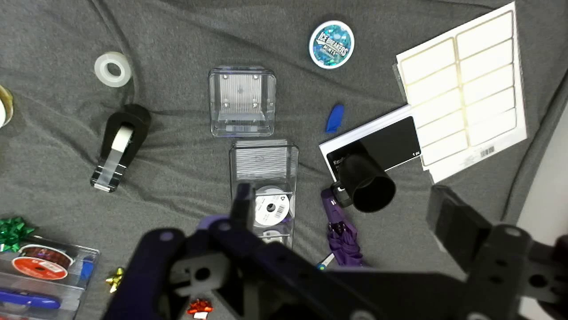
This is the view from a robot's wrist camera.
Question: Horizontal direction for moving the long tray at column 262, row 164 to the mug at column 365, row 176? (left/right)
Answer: Right

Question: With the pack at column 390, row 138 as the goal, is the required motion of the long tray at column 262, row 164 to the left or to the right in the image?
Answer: Right

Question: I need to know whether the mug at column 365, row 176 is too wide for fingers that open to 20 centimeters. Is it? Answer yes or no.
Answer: No

